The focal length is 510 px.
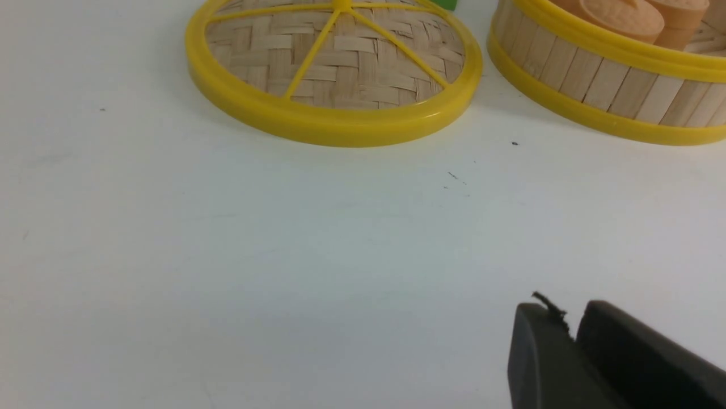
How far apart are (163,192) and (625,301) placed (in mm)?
251

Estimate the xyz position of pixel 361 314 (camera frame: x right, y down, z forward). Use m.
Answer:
(-0.002, 0.049, 0.240)

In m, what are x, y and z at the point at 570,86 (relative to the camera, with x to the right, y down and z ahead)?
(0.147, -0.089, 0.370)

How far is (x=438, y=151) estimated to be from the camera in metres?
0.335

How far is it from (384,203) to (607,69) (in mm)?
186

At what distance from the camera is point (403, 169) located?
12.50 inches

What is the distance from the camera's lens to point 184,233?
0.858 feet

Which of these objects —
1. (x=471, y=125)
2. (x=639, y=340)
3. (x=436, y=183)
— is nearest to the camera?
(x=639, y=340)

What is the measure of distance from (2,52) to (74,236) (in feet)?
0.634

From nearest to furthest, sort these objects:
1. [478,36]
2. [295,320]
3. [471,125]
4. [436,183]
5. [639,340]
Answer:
[639,340]
[295,320]
[436,183]
[471,125]
[478,36]

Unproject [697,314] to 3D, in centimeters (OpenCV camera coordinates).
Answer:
(17.1, 5.3, 26.4)

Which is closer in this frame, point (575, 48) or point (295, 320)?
point (295, 320)

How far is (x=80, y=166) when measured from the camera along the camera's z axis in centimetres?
28.7

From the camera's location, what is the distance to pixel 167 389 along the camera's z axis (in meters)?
0.205

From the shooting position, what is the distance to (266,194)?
0.945ft

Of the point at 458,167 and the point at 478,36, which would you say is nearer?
the point at 458,167

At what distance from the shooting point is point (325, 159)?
315 mm

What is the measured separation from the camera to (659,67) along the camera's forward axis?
335mm

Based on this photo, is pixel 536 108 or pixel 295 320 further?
pixel 536 108

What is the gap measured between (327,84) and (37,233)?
0.603 feet

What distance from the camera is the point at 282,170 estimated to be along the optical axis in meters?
0.304

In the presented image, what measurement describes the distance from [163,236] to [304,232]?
71 millimetres

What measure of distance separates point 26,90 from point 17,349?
0.637 ft
